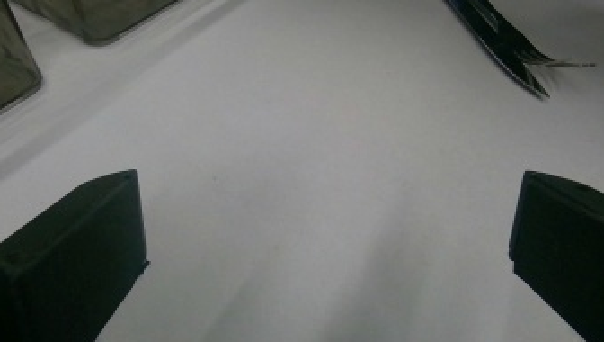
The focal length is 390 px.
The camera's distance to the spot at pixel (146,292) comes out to 130 mm.
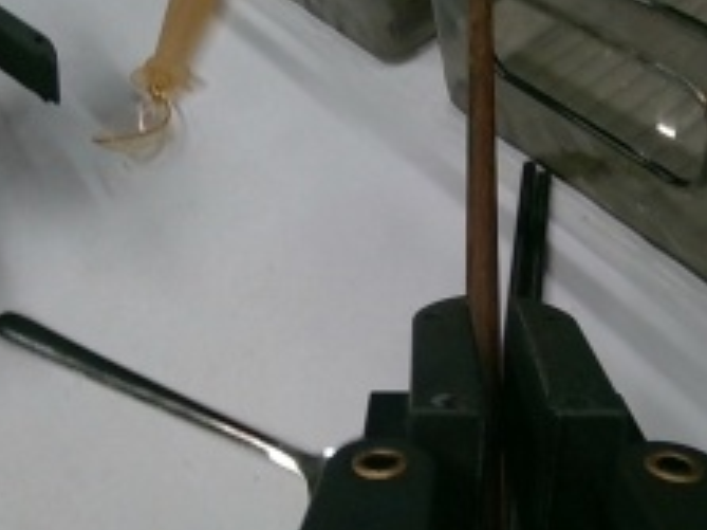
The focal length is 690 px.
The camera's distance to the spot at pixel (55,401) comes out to 225 mm.
